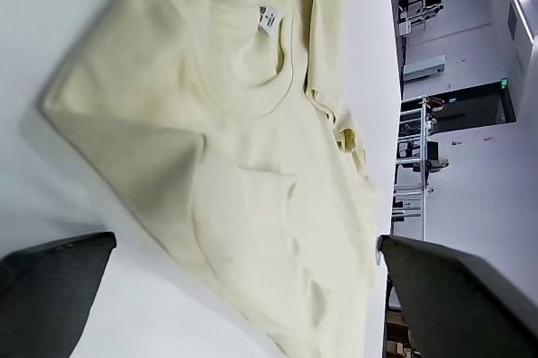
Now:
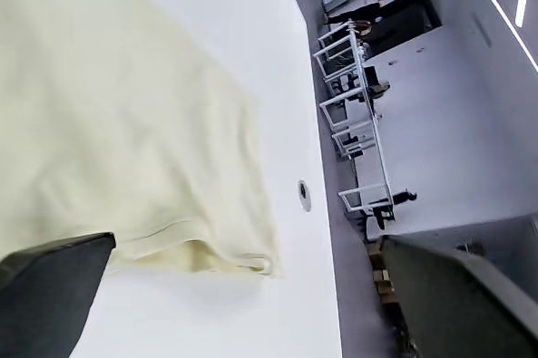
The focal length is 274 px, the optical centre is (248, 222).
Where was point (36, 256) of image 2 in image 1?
on the gripper
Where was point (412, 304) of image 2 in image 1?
on the gripper
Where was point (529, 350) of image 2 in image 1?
on the gripper
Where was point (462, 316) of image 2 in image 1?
on the gripper
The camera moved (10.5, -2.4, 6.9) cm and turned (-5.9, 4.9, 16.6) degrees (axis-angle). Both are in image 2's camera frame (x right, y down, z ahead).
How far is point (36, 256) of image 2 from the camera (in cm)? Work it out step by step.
Match in image 1: it moves with the camera, so can't triangulate
Estimated depth ≈ 6.4 cm
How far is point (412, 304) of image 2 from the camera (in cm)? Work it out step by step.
Match in image 1: it moves with the camera, so can't triangulate
Estimated depth ≈ 8.0 cm
